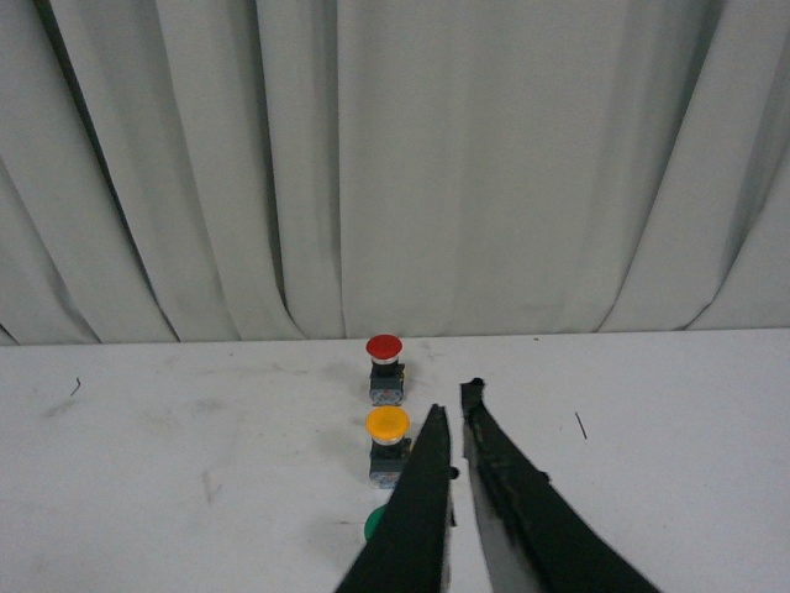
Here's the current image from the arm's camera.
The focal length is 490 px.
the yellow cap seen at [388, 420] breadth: 37 millimetres
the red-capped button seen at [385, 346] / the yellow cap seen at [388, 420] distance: 110 millimetres
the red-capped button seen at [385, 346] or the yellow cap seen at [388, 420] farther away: the red-capped button
